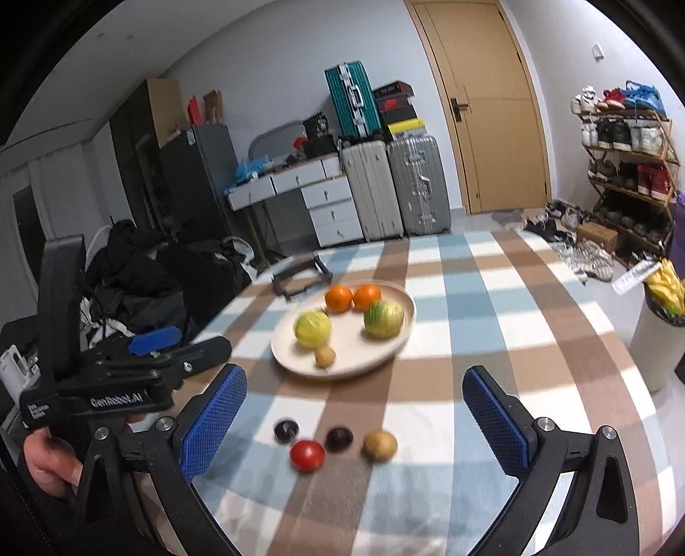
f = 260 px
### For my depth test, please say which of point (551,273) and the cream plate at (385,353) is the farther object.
Point (551,273) is further away.

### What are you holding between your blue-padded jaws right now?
You are not holding anything; your jaws are open and empty.

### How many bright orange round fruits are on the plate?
Two

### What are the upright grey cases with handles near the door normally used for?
Packing belongings for travel

